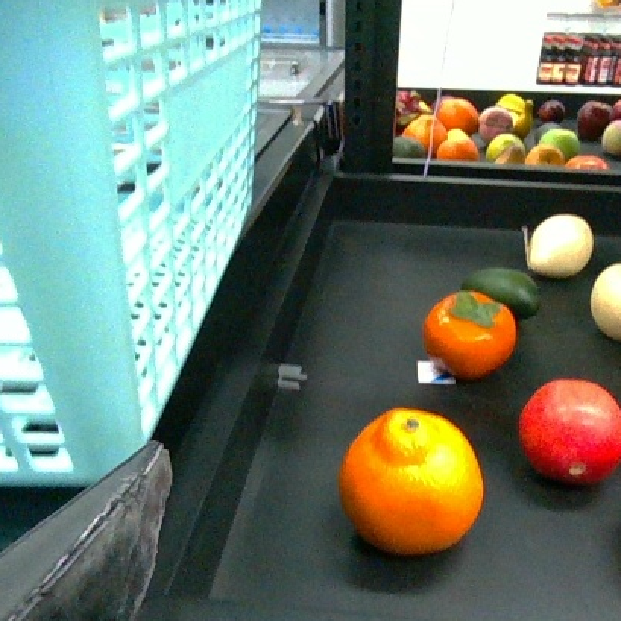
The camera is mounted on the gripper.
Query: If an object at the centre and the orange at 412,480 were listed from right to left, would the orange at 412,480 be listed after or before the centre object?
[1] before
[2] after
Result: 1
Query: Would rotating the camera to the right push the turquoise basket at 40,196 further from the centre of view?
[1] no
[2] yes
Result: 2
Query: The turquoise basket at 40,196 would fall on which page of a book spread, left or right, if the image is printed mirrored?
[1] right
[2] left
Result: 1
